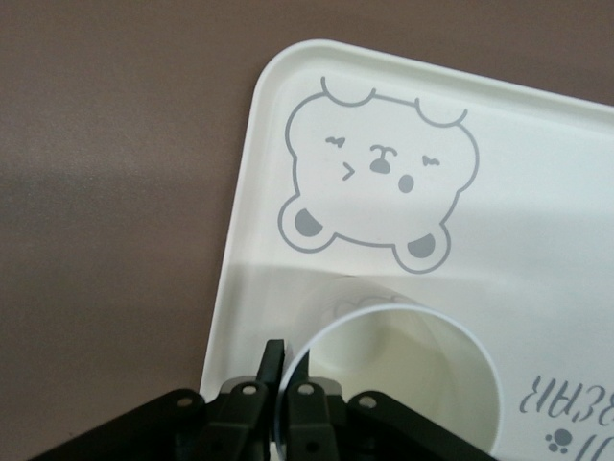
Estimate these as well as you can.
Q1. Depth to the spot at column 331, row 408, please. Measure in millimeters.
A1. Its depth is about 115 millimeters.

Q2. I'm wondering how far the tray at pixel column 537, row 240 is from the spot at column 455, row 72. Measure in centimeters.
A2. The distance is about 10.2 centimeters.

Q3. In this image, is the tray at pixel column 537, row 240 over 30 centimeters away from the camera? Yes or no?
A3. No.

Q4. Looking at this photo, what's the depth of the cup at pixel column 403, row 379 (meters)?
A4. Its depth is about 0.190 meters.

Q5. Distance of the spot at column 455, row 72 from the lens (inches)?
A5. Close to 7.4 inches.

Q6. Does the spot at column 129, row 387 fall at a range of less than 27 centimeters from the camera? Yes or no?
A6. Yes.

